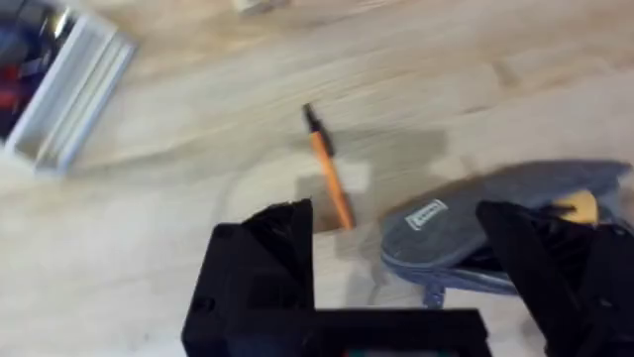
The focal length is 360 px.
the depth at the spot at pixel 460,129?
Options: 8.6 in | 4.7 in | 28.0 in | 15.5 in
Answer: 15.5 in
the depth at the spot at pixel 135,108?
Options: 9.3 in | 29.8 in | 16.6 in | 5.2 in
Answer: 16.6 in
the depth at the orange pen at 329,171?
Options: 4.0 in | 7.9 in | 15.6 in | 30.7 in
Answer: 15.6 in
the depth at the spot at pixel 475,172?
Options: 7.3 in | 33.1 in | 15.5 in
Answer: 15.5 in
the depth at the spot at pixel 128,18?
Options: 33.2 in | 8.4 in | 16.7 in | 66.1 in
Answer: 16.7 in
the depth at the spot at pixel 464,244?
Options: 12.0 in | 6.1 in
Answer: 12.0 in
